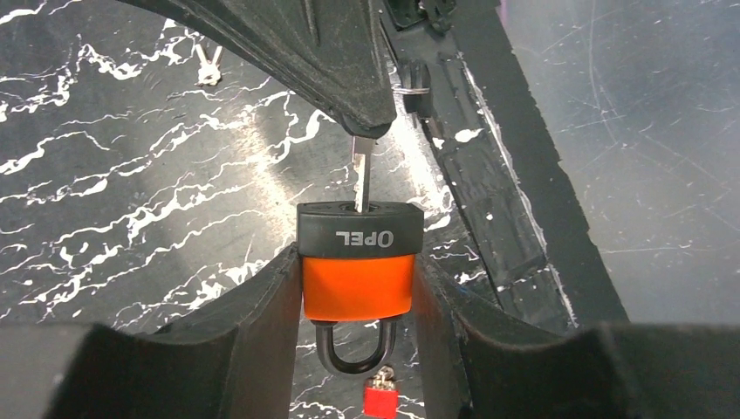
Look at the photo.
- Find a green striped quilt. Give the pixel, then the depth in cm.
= Green striped quilt not visible
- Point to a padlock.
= (356, 283)
